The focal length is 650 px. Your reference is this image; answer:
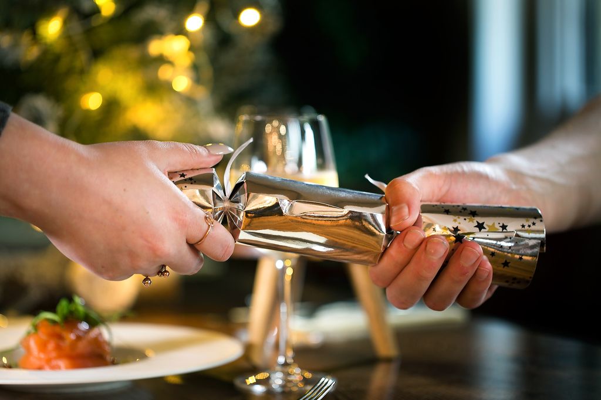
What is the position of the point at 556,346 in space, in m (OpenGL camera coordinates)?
(0.37, -0.22, -0.95)

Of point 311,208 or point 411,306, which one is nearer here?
point 311,208

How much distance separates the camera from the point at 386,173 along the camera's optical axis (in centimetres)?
324

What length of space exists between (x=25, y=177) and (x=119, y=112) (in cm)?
105

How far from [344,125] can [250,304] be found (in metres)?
1.93

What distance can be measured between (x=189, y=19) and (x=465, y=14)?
6.74 feet

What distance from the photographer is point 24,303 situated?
5.21 ft

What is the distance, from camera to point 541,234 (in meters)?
0.64

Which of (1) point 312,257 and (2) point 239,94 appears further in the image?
(2) point 239,94

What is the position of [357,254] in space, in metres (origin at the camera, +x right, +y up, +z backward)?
(0.06, -0.05, -0.64)

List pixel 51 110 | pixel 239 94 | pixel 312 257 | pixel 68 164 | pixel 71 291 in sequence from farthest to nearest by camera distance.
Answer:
1. pixel 239 94
2. pixel 71 291
3. pixel 51 110
4. pixel 312 257
5. pixel 68 164

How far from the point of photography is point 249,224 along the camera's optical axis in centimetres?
60

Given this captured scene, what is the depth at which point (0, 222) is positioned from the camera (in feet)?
7.85

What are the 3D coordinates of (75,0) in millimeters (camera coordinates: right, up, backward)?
(-458, 405, -1321)

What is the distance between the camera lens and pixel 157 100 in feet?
5.18

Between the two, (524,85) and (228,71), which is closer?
(228,71)

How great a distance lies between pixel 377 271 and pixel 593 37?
84.6 inches

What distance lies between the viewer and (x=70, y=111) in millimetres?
1468

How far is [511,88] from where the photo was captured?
110 inches

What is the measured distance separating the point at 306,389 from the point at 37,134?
357 mm

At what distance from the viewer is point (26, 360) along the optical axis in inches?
29.1

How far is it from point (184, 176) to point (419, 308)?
847 mm

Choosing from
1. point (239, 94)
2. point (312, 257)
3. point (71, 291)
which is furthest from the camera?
point (239, 94)
